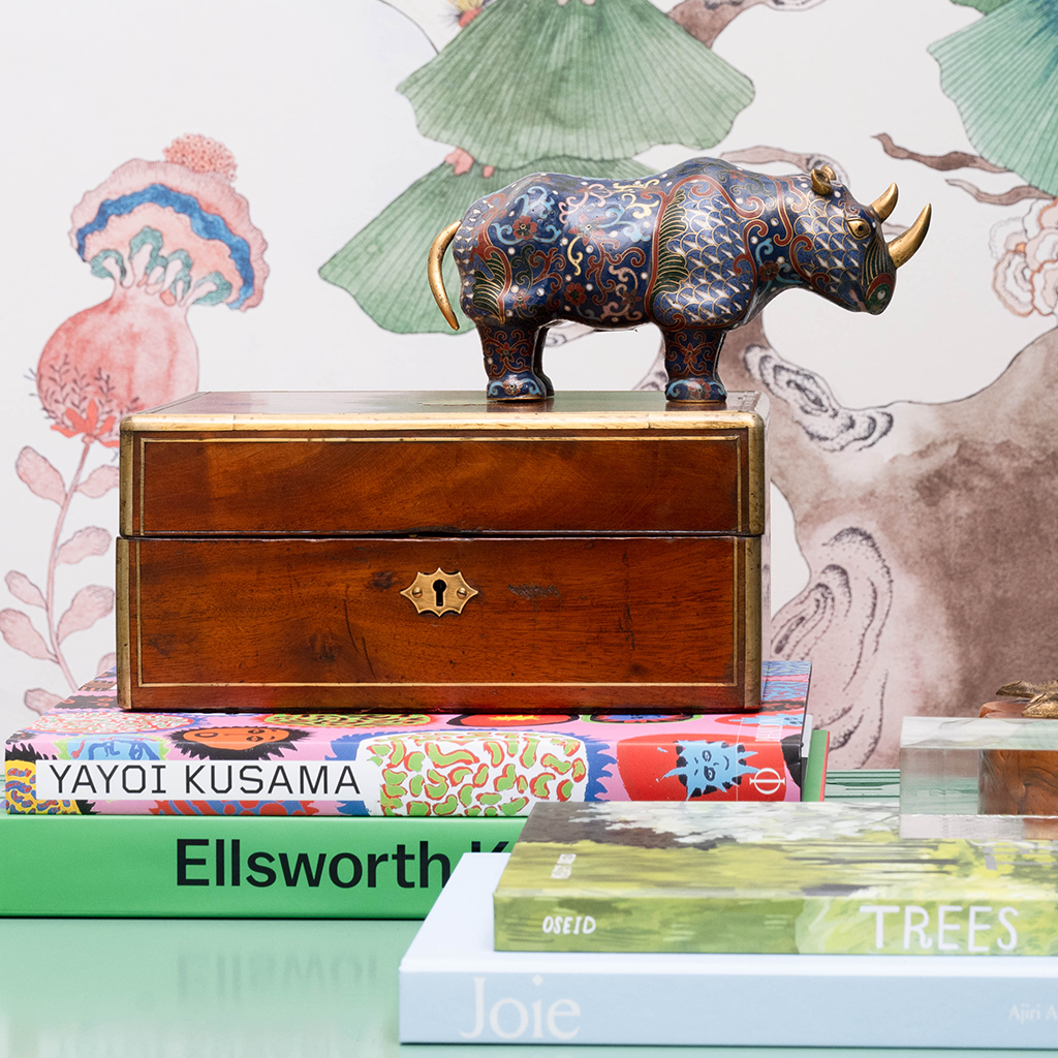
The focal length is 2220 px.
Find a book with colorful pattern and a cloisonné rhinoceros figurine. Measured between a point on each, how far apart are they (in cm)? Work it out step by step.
Book with colorful pattern: pixel (400, 756), depth ≈ 78.5 cm
Cloisonné rhinoceros figurine: pixel (658, 263), depth ≈ 86.0 cm
Difference across the image ≈ 20.6 cm
Depth difference = 86.0 − 78.5 = 7.5 cm
Straight-line distance = √(difference across the image² + depth difference²) = √(20.6² + 7.5²) = 21.9 cm
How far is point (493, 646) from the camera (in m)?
0.833
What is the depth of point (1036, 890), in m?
0.665
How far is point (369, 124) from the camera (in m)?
1.248
